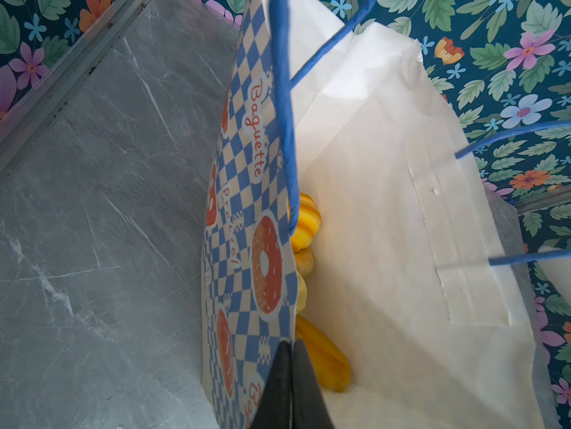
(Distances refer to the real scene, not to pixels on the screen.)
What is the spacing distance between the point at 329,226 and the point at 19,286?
0.352 m

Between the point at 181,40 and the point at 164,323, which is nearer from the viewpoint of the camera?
the point at 164,323

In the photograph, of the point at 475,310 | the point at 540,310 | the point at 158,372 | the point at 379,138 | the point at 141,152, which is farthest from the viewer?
the point at 540,310

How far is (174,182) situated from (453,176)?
0.341 m

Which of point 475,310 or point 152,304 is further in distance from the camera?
point 152,304

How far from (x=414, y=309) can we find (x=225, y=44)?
0.527 meters

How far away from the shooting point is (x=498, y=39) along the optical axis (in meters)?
0.451

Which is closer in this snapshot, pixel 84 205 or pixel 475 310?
pixel 475 310

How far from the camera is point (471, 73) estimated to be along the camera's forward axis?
0.510 meters

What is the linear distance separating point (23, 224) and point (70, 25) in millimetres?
297

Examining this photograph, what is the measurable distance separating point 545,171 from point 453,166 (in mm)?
837

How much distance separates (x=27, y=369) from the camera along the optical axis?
0.812 ft

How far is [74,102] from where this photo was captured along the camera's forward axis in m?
0.344

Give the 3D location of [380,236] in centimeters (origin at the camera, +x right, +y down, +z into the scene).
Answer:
(9.8, 2.2, 24.2)

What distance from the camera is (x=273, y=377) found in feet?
0.230

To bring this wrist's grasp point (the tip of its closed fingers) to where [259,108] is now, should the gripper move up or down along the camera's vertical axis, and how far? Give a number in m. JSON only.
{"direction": "up", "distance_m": 0.096}

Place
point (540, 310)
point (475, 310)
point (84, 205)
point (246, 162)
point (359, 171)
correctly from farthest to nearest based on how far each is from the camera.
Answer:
point (540, 310), point (84, 205), point (359, 171), point (475, 310), point (246, 162)

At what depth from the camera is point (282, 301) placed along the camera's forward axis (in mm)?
94

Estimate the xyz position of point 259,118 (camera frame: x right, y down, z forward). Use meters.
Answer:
(-0.012, -0.041, 0.110)

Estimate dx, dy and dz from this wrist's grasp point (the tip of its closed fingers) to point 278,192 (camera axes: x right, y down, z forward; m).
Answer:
(-0.006, -0.060, 0.004)

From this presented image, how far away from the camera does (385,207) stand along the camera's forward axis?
234 mm

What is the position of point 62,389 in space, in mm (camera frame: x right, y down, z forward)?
(-229, 169, 252)

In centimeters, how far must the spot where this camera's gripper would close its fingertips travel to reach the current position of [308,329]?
22.8

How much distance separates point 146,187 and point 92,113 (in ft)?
0.408

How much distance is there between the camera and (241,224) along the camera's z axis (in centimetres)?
13.7

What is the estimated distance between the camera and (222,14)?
498 mm

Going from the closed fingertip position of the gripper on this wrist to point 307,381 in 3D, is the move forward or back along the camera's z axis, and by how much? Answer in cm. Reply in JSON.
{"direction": "back", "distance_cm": 2.4}
